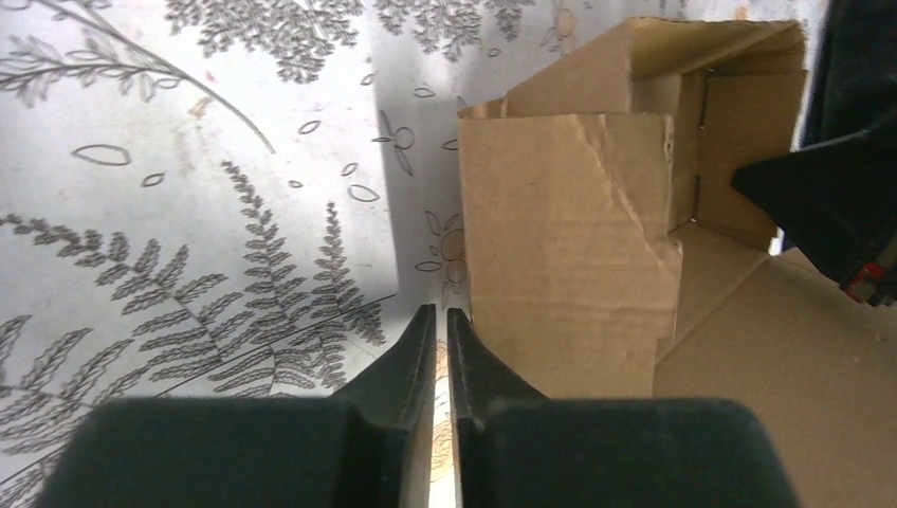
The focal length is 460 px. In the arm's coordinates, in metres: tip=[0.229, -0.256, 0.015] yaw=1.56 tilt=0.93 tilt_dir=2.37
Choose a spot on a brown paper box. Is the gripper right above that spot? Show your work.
Brown paper box: at (637, 302)
Where the gripper would land: (444, 315)
Error right in the image ≈ 0.010 m
Error up in the image ≈ 0.018 m
Image right, in the arm's axes = (cos(yaw), sin(yaw)) = (cos(1.56), sin(1.56)) = (0.011, 1.000)
Image up, in the arm's axes = (-sin(yaw), cos(yaw)) = (-1.000, 0.011)
Move = error right · image right + error up · image up = 0.010 · (0.011, 1.000) + 0.018 · (-1.000, 0.011) = (-0.018, 0.010) m
Target = tip + move = (0.229, -0.256) + (-0.018, 0.010) = (0.211, -0.246) m
Length of the move = √((-0.018)² + 0.010²) = 0.021 m
Lined up (within 0.02 m)? 0.021 ≥ 0.02, so no
